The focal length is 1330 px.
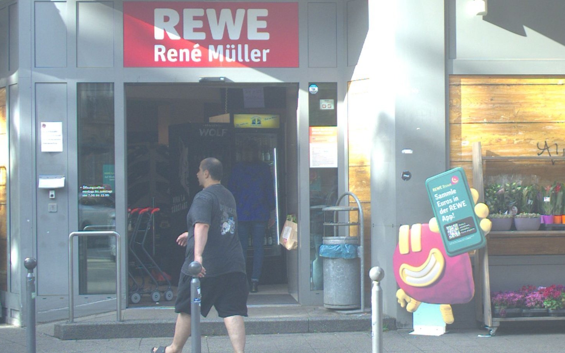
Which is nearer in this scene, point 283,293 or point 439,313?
point 439,313

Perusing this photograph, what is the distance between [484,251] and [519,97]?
63.3 inches

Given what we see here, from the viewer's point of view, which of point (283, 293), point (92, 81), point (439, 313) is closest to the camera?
point (439, 313)

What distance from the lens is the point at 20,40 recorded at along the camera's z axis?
13.7 metres

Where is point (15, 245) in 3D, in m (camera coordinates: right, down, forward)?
(-2.83, 0.72, 14.11)

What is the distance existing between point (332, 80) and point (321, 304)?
7.56ft

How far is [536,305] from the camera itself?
12271 mm

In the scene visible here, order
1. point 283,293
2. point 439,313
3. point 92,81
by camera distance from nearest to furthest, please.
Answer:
1. point 439,313
2. point 92,81
3. point 283,293

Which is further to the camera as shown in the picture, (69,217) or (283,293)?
(283,293)

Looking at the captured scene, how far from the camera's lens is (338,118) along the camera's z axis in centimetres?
1372

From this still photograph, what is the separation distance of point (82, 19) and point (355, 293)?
3.91m

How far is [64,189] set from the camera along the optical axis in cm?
1345

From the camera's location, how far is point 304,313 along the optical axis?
13261 millimetres

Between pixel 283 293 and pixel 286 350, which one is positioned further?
pixel 283 293

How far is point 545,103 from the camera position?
1281 cm

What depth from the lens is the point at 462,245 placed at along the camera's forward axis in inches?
483

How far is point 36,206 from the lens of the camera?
1348 cm

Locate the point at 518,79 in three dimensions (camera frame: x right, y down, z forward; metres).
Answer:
(2.28, -0.93, 12.78)

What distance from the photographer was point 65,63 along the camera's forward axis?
1351 centimetres

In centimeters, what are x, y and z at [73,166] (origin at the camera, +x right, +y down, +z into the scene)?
(-212, -10, 1351)

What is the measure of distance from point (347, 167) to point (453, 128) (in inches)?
58.4

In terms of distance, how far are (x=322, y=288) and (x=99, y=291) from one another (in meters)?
2.29

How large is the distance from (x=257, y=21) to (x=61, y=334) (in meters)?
3.74
